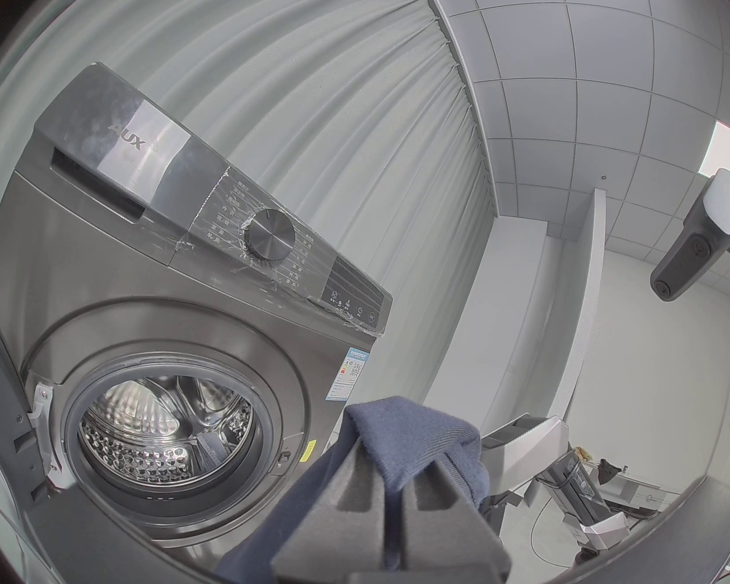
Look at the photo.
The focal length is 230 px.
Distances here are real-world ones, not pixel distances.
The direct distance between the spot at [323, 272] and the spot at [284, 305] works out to 0.07m.
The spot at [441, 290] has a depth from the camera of 1.96m.
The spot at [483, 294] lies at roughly 2.51m from the camera.
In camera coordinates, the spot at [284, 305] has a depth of 0.30m.
